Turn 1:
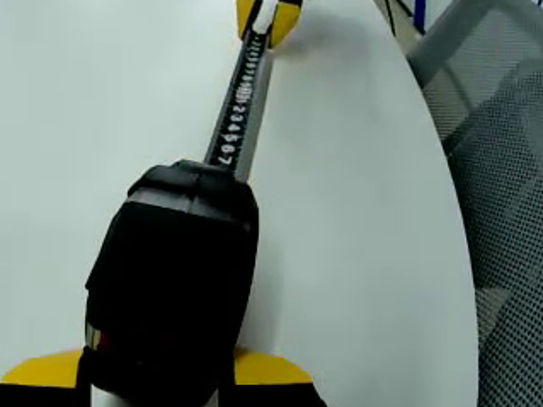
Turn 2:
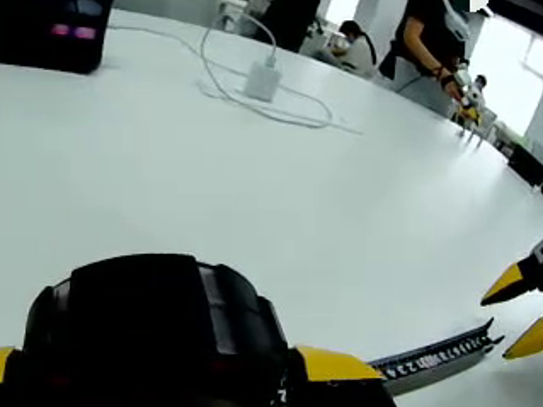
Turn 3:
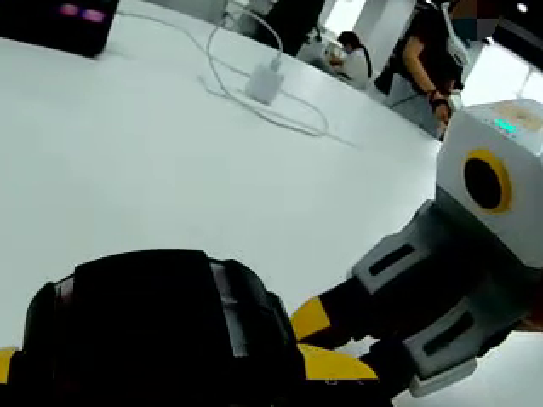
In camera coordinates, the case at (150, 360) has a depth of 0.07 metres.
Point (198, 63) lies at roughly 0.56 metres from the camera.
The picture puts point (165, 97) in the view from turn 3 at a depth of 0.39 metres.
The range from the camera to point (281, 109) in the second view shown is 0.54 metres.
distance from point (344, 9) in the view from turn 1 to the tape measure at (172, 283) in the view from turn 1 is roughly 0.52 metres
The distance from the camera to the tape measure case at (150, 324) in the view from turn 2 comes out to 0.08 metres.
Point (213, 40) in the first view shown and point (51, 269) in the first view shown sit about 0.27 metres from each other.
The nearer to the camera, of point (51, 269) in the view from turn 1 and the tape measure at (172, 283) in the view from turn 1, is the tape measure at (172, 283) in the view from turn 1.
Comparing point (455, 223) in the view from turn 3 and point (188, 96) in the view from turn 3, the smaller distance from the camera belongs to point (455, 223) in the view from turn 3.
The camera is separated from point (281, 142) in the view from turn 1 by 0.25 metres.
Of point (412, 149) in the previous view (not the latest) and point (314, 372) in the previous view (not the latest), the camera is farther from point (412, 149) in the previous view (not the latest).
